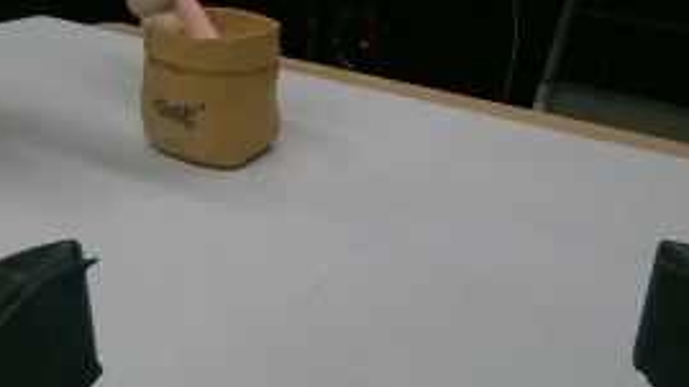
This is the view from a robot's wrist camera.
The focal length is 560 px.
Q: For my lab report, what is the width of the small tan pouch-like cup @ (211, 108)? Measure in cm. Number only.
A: 7.8
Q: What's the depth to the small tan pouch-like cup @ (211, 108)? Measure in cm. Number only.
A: 30.8
